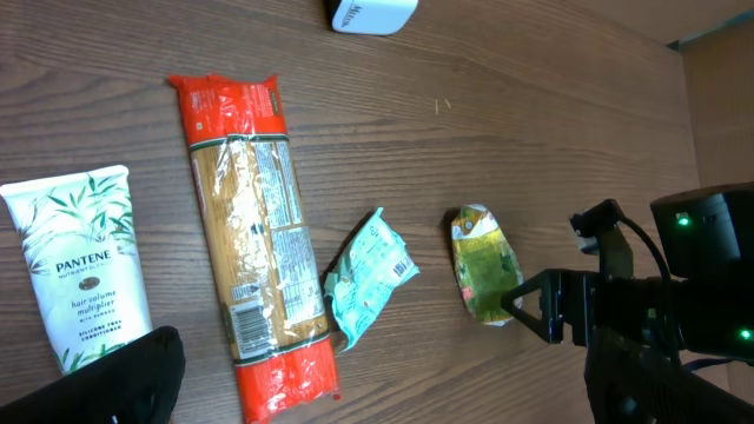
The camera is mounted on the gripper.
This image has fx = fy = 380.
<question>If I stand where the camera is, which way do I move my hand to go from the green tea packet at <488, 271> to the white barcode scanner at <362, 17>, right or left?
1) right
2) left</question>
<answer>2)</answer>
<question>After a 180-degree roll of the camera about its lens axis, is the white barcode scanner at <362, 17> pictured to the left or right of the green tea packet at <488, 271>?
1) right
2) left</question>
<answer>1)</answer>
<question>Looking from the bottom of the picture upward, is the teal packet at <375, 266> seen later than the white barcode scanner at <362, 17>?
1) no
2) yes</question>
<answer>1)</answer>
